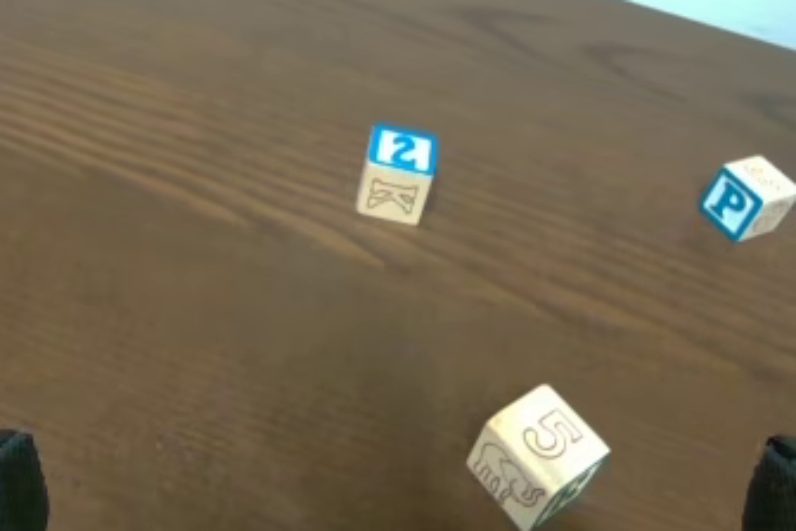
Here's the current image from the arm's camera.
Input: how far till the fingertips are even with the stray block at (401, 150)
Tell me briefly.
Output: 24.1 centimetres in the pointing direction.
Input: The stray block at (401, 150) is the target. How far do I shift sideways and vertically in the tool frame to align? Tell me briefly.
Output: The gripper should go 0.5 centimetres right and 5.5 centimetres down.
